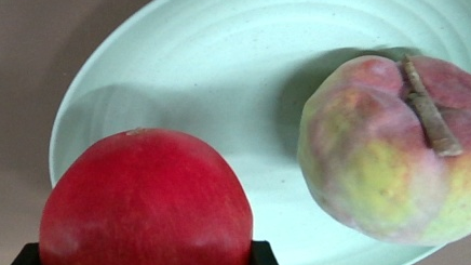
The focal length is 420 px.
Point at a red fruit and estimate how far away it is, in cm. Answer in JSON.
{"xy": [145, 238], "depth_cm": 12.4}
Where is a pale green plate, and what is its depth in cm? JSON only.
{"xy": [219, 62], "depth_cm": 17.9}
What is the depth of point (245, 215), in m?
0.145
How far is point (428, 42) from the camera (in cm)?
17.2
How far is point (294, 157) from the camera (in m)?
0.214
